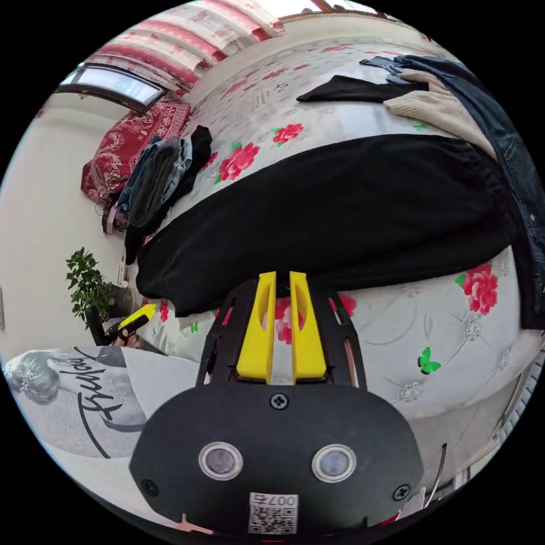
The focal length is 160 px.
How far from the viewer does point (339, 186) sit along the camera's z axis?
31.2 cm

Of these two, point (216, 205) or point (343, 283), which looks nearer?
point (343, 283)

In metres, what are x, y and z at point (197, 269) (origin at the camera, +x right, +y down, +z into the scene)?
(-0.250, -0.027, 0.517)

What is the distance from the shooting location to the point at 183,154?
66.0 cm

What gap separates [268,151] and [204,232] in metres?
0.373

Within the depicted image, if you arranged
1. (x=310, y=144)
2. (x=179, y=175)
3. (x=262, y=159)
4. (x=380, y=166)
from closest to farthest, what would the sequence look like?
(x=380, y=166) → (x=310, y=144) → (x=262, y=159) → (x=179, y=175)

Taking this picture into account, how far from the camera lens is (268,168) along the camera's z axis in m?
0.423

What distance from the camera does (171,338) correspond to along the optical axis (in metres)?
0.673

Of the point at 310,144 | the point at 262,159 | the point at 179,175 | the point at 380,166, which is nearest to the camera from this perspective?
the point at 380,166

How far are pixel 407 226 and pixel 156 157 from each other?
1.061 meters

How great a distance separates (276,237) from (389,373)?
1.308 feet

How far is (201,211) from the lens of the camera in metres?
0.565

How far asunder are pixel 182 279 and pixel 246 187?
1.332 feet

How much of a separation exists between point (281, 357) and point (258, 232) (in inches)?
12.75

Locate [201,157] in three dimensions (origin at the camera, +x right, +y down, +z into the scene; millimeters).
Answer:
(-375, -655, 678)

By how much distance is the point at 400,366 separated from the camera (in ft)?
0.719

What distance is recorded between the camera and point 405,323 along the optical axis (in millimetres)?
232

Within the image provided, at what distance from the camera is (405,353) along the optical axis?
21.9cm

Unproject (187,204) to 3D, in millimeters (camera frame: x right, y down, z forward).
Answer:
(-428, -380, 716)

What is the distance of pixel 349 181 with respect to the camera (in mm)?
301

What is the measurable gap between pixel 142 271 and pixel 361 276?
1050 mm

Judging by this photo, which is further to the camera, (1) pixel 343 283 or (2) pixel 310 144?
(2) pixel 310 144

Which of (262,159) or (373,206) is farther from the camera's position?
(262,159)
